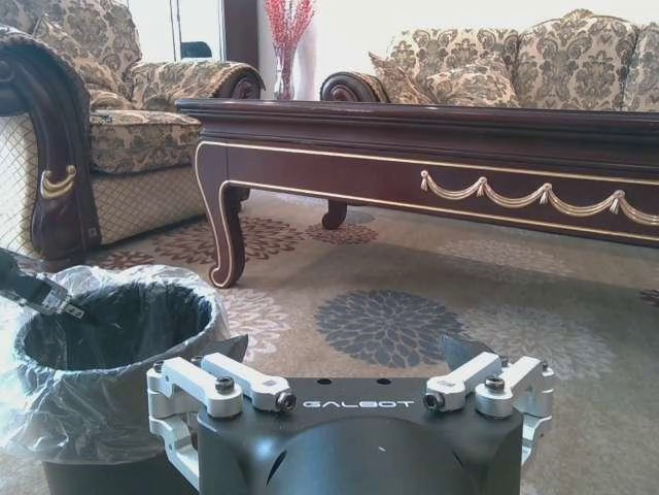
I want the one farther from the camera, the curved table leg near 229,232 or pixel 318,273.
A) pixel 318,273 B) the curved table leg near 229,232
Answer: A
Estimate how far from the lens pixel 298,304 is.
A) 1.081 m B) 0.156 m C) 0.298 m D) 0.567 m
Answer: A
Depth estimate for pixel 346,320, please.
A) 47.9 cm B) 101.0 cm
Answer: B
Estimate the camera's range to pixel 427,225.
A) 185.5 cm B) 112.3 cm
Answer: A
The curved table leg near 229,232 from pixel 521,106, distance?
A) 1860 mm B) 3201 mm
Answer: A
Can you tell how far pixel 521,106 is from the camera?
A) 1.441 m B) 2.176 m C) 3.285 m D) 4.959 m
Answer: B
